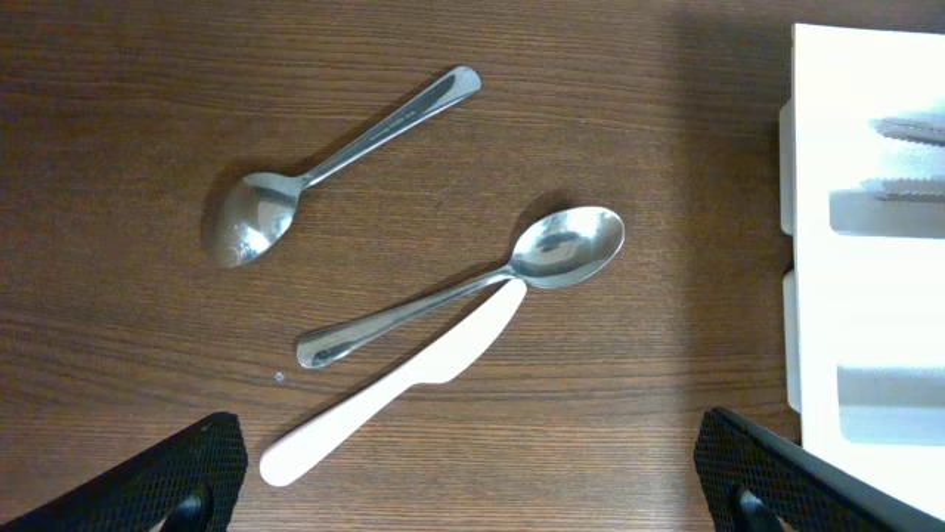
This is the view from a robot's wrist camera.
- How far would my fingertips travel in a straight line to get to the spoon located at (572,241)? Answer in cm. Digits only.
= 19.8
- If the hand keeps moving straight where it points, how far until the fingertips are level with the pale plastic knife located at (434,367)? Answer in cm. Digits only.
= 14.7
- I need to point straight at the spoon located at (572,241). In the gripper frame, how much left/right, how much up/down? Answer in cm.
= 5.7 right, 3.7 down
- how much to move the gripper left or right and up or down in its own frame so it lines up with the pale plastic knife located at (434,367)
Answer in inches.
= 0.9 left, 3.8 down
